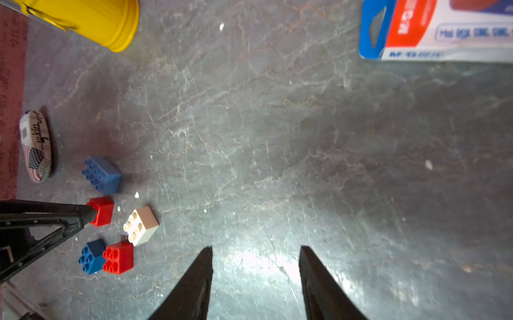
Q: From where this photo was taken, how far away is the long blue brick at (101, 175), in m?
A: 0.266 m
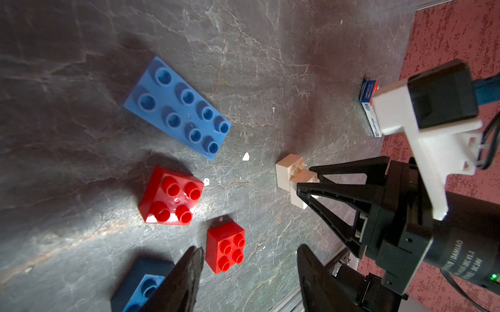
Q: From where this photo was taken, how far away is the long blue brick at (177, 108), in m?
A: 0.109 m
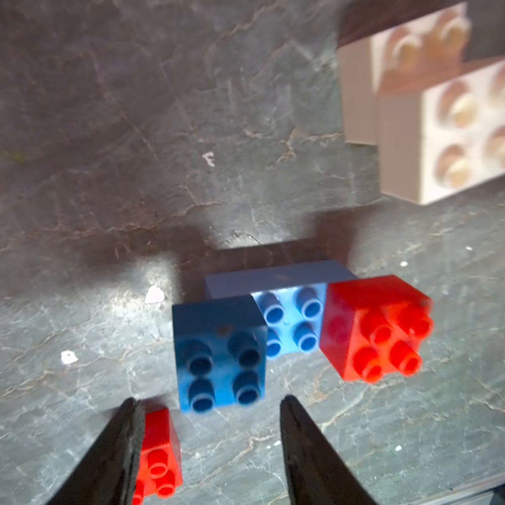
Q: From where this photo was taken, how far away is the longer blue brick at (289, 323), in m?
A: 0.120 m
